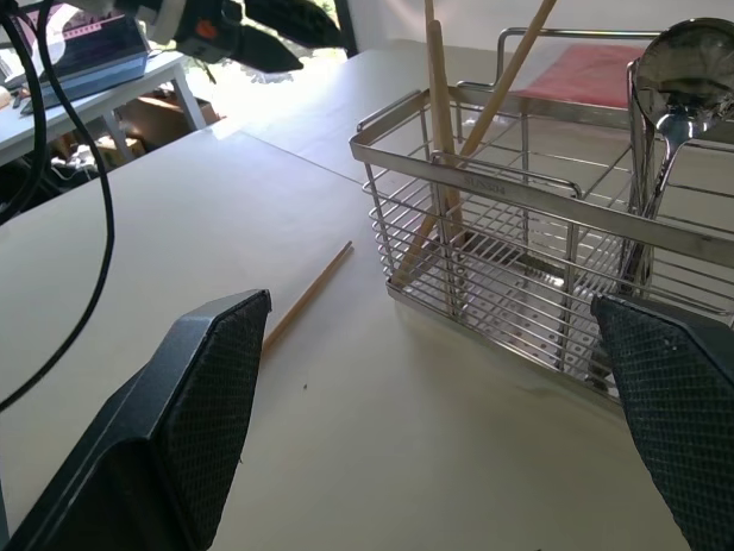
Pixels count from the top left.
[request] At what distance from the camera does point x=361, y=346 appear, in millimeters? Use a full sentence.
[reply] Point x=361, y=346 is at a depth of 346 millimeters.
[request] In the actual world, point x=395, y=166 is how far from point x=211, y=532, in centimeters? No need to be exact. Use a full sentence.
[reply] A string stretched from point x=395, y=166 to point x=211, y=532 would measure 22 centimeters.
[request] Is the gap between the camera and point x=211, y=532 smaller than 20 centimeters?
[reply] Yep
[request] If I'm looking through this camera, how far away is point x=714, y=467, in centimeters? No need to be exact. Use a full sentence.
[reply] Seen from the camera, point x=714, y=467 lies at a depth of 7 centimeters.
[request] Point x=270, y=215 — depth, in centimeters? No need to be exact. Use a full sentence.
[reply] Measured from the camera, point x=270, y=215 is 51 centimeters away.
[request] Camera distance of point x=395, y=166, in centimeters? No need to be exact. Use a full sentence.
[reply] The distance from the camera to point x=395, y=166 is 26 centimeters.
